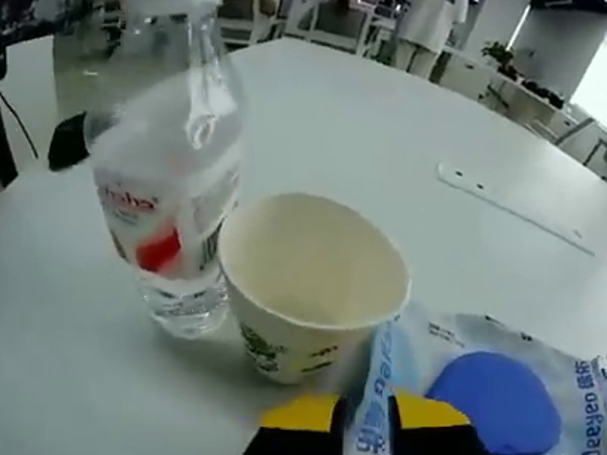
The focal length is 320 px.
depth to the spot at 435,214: 294 millimetres
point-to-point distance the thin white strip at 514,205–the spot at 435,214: 158 millimetres
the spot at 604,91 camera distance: 2188 millimetres
